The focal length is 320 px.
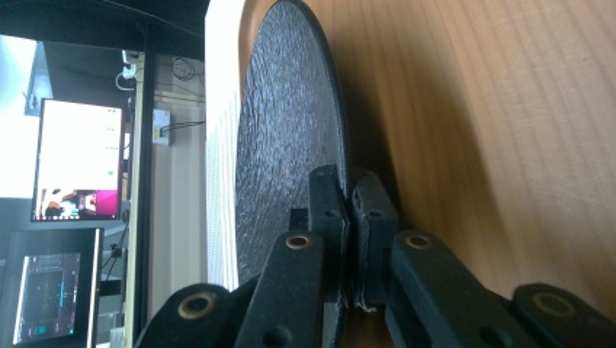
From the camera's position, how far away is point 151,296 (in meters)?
1.292

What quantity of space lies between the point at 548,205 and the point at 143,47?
152.7cm

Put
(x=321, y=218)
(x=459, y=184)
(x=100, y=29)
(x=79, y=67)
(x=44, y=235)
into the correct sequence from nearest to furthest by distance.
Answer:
(x=321, y=218) < (x=459, y=184) < (x=100, y=29) < (x=44, y=235) < (x=79, y=67)

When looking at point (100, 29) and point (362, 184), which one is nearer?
point (362, 184)

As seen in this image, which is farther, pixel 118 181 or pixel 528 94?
pixel 118 181

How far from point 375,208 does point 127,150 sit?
74.48 inches

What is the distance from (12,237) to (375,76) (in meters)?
1.878

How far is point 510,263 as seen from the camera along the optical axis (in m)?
0.089

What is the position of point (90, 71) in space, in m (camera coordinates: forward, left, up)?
(1.639, 1.145, 0.536)

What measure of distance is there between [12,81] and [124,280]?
8.294 feet

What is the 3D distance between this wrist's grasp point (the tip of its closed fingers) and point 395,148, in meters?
0.036

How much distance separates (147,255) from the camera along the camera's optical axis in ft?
3.458

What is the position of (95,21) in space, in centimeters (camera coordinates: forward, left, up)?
(121.8, 83.4, 59.7)

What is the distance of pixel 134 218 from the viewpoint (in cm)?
111.3

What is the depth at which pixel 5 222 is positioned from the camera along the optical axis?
5.372 ft

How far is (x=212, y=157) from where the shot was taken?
1.532 ft

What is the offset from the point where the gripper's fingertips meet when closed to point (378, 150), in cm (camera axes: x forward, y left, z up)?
(2.6, -2.1, 1.8)

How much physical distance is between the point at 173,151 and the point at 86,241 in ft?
2.057

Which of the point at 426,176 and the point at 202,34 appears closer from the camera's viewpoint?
the point at 426,176

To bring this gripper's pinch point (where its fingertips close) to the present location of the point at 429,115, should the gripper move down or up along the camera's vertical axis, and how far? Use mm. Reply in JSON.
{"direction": "up", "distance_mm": 29}

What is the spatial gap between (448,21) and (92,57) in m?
1.956

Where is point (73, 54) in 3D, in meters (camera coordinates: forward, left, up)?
(1.566, 1.181, 0.600)

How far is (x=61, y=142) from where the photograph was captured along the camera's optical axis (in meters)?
1.543

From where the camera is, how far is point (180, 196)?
57.41 inches

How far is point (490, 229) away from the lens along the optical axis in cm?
9.4

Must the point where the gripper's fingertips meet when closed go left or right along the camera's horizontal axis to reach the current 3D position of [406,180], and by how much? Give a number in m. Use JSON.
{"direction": "right", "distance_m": 0.029}

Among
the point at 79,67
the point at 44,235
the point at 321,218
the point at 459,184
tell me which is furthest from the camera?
the point at 79,67
